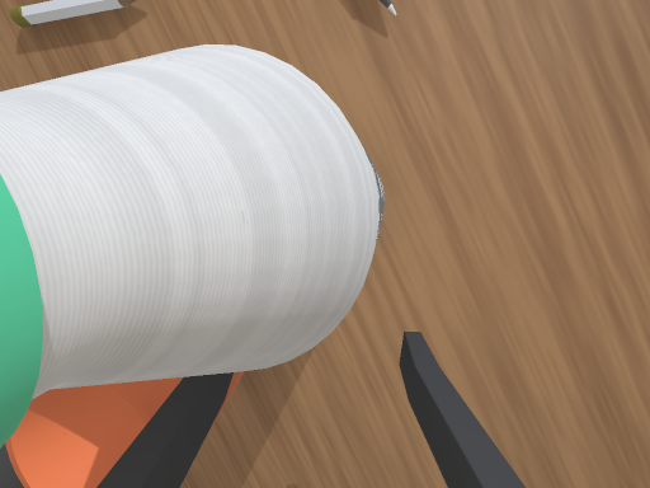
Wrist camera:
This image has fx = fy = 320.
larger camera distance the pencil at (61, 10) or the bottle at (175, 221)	The pencil.
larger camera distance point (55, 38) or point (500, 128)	Point (55, 38).
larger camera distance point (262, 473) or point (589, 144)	Point (262, 473).
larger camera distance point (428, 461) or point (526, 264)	Point (428, 461).
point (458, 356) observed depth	195 millimeters.
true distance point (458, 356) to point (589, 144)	134 millimeters.
